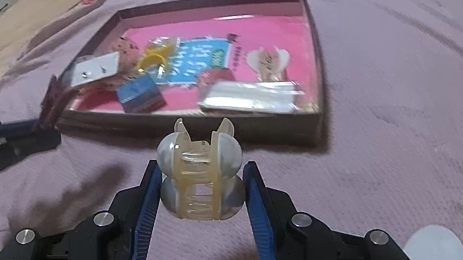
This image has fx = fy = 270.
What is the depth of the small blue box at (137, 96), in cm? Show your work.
True size ≈ 4.2 cm
Edges: (121, 104), (158, 86)
Size in the image = √((158 - 121)² + (104 - 86)²) = 41 px
Depth = focal length · true size / size in the image = 270 · 4.2 / 41 = 27.7 cm
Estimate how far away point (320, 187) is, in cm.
18.1
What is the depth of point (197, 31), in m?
0.375
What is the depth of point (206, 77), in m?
0.249
